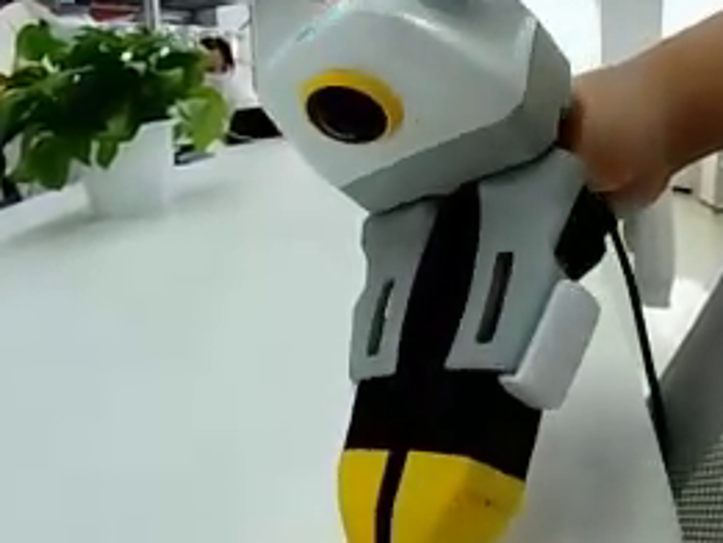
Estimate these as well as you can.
Operator: What depth would a depth sensor at the camera report for the surface at column 394, row 148?
Robot: About 163 mm.
Operator: What depth does the camera see the surface at column 4, row 192 at?
Robot: About 2240 mm.
Operator: Quick one: the surface at column 283, row 275 nearer the lens than the surface at column 702, row 148? Answer yes or no.
Robot: No.
Operator: Do you think the surface at column 283, row 386 or the surface at column 328, row 530 is closer to the camera?
Robot: The surface at column 328, row 530.
Operator: The surface at column 394, row 148 from the surface at column 389, row 331, distance?
Robot: About 55 mm.
